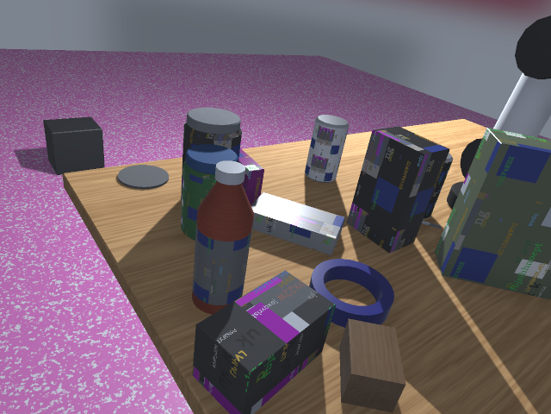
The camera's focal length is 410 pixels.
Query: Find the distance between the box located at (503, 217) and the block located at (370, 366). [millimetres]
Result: 302 millimetres
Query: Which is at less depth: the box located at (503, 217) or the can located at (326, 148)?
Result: The box
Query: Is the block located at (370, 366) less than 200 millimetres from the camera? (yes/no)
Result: No
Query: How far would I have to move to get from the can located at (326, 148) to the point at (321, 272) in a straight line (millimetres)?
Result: 322 millimetres
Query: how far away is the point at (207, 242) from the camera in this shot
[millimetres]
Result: 434 millimetres
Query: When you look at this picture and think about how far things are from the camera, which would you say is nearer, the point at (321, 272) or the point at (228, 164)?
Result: The point at (228, 164)
